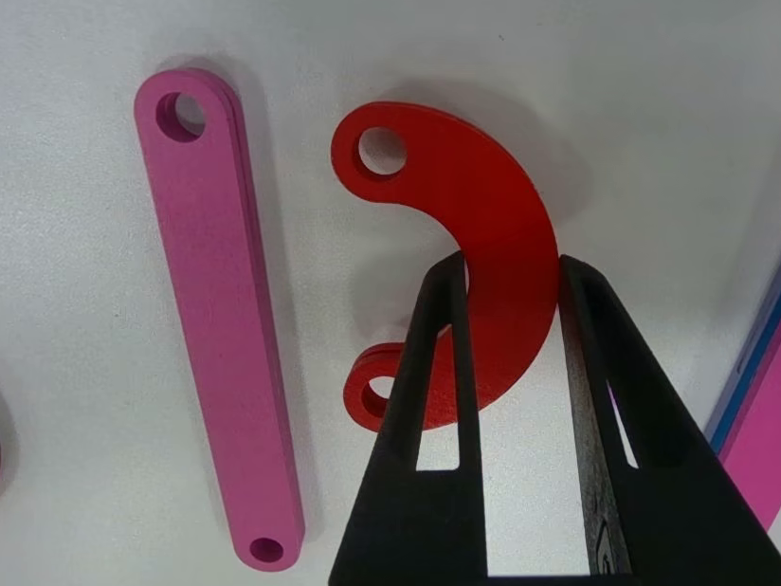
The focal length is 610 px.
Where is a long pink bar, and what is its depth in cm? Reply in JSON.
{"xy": [199, 174], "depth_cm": 11.8}
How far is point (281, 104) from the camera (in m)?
0.119
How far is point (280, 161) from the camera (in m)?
0.124
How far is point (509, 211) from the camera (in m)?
0.117
